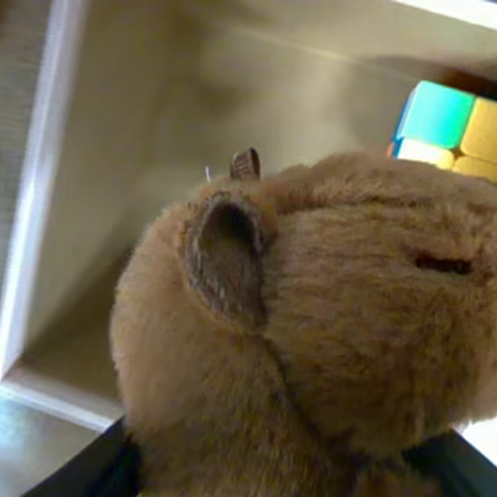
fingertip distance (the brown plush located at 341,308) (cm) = 3.9
